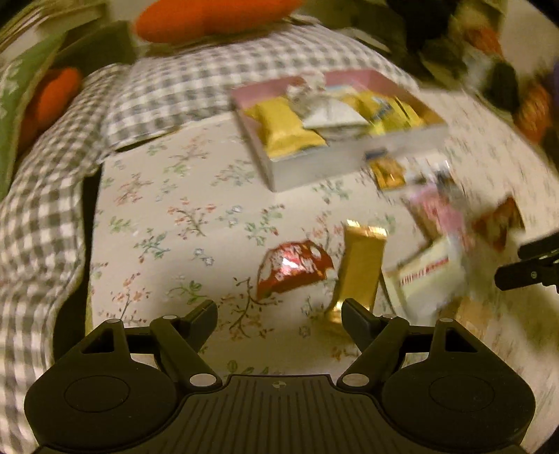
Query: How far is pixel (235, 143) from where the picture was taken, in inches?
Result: approximately 12.9 in
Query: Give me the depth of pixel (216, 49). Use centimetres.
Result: approximately 38.7 cm
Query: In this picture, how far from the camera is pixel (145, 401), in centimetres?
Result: approximately 4.8 cm
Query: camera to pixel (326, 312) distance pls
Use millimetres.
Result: approximately 203 mm
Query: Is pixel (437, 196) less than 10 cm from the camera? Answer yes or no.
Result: no
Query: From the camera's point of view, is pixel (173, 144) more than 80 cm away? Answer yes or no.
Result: no
